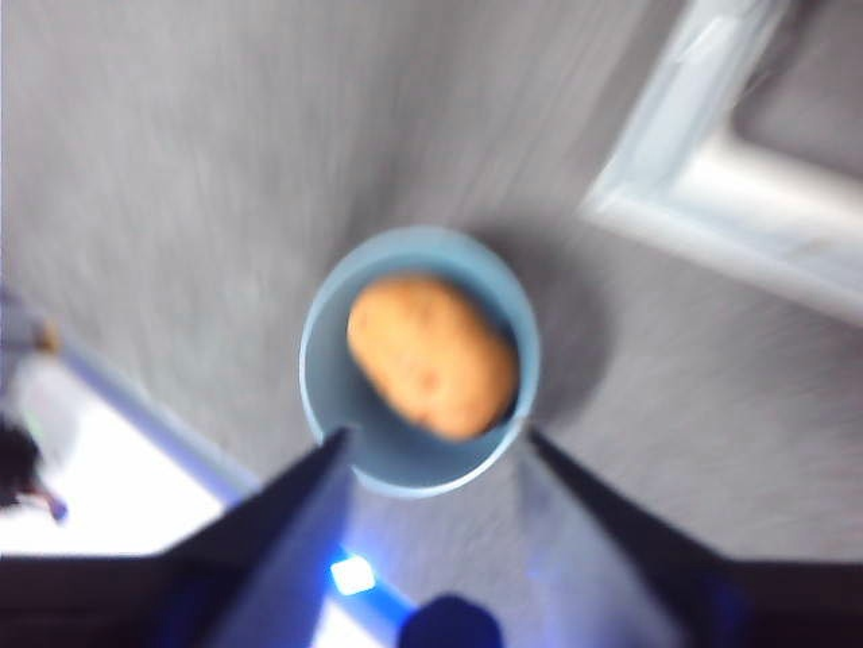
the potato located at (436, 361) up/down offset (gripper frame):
Down 4 cm.
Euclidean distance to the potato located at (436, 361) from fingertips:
14 cm.
